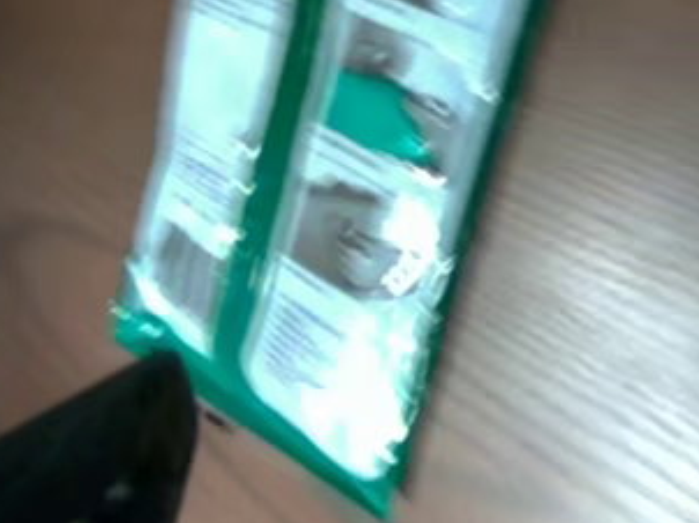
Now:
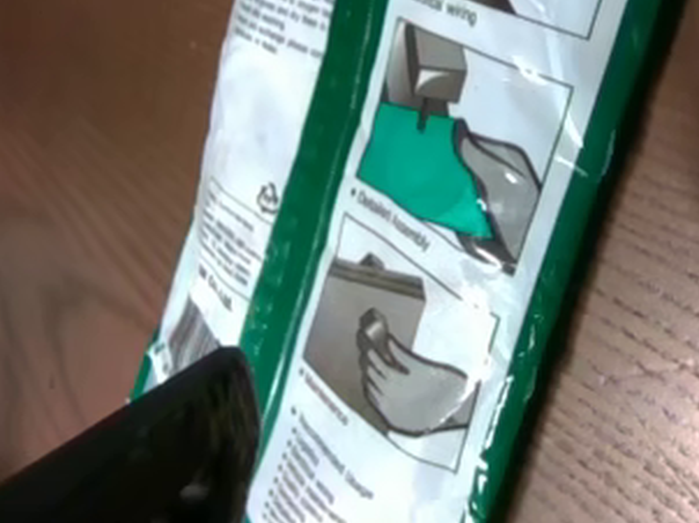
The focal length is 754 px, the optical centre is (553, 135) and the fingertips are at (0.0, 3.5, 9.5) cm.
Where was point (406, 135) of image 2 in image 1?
[359, 94]
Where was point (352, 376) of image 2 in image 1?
[329, 262]
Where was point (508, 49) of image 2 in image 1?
[437, 39]
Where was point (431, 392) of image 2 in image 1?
[390, 268]
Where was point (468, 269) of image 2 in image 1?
[412, 186]
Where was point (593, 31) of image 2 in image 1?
[497, 30]
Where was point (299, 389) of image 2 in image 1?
[287, 279]
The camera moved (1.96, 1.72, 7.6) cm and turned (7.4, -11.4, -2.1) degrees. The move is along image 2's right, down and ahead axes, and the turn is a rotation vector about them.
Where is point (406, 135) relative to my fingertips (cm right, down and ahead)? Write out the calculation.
Match in image 1: (359, 94)
Lens distortion: small
Corrected for the turn = (359, 94) rotated by (-7.4, 11.4, 2.1) degrees = (513, 187)
Shift in x = 513 - 406 = 107 px
Pixels from centre = 513 - 553 = -40 px
Depth = (focal length * move right - pixels from centre * move ahead) / shift = (754 * 1.96 - (-40) * 7.6) / 107 = (1477.84 - (-304)) / 107 = 1781.84 / 107 = 16.7 cm
Right of the camera = (x - centre x) * depth / focal length = (406 - 553) * 16.7 / 754 = -3.3 cm
Down from the camera = (y - centre y) * depth / focal length = (135 - 135) * 16.7 / 754 = 0.0 cm
From the fingertips = (right, down, depth) - fingertips = (-3.3, 0.0, 16.7) - (0.0, 3.5, 9.5) = (-3.3, -3.5, 7.2) cm
Between the fingers? no
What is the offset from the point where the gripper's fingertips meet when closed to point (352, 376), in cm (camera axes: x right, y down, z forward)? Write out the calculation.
Match in image 1: (329, 262)
Lens distortion: small
Corrected for the turn = (329, 262) rotated by (-7.4, 11.4, 2.1) degrees = (475, 353)
Shift in x = 475 - 352 = 123 px
Pixels from centre = 475 - 553 = -78 px
Depth = (focal length * move right - pixels from centre * move ahead) / shift = (754 * 1.96 - (-78) * 7.6) / 123 = (1477.84 - (-592.8)) / 123 = 2070.64 / 123 = 16.8 cm
Right of the camera = (x - centre x) * depth / focal length = (352 - 553) * 16.8 / 754 = -4.5 cm
Down from the camera = (y - centre y) * depth / focal length = (376 - 135) * 16.8 / 754 = 5.4 cm
From the fingertips = (right, down, depth) - fingertips = (-4.5, 5.4, 16.8) - (0.0, 3.5, 9.5) = (-4.5, 1.9, 7.3) cm
Between the fingers? no
